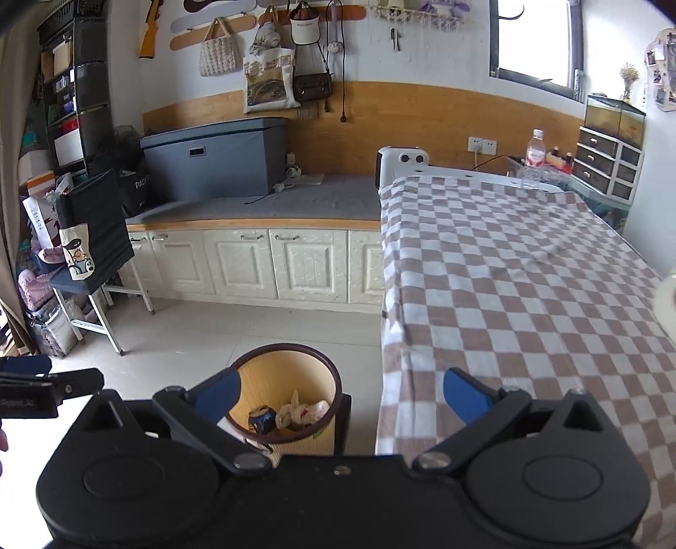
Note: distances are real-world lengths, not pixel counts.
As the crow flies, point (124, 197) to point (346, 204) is 1.1 meters.
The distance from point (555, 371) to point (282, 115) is 1.7 meters.
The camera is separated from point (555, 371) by 0.3 meters.
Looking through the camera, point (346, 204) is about 1.3 meters away.
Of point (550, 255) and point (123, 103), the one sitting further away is point (123, 103).
